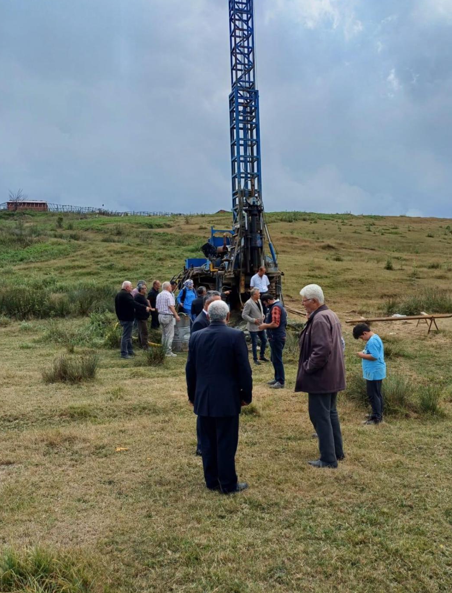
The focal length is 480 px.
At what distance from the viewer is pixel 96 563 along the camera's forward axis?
10.8ft

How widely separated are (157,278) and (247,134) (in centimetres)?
776

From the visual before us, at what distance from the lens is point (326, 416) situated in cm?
487

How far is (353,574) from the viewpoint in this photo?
3.26 meters

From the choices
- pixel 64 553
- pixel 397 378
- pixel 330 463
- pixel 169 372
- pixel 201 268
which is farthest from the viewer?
pixel 201 268

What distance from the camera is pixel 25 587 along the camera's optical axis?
2925 mm

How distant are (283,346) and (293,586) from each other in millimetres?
5211

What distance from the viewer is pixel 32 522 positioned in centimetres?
396

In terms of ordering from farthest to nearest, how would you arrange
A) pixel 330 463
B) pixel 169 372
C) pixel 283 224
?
1. pixel 283 224
2. pixel 169 372
3. pixel 330 463

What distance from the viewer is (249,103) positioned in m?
17.1

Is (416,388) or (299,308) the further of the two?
(299,308)

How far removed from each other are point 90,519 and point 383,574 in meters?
2.33

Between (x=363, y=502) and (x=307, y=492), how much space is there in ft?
1.69

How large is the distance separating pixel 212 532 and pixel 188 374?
138cm

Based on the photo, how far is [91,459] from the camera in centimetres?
529

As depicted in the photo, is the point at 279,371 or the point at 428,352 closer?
the point at 279,371

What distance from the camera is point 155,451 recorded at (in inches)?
215

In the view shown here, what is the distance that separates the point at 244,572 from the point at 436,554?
143cm

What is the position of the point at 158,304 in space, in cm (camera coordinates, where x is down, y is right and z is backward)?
(20, -154, -1104)

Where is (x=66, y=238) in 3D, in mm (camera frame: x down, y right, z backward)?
(-3966, -10983, -33436)

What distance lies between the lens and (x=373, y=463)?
199 inches

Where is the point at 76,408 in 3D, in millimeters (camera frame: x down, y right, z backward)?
(1595, -2127, -6883)

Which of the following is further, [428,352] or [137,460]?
[428,352]
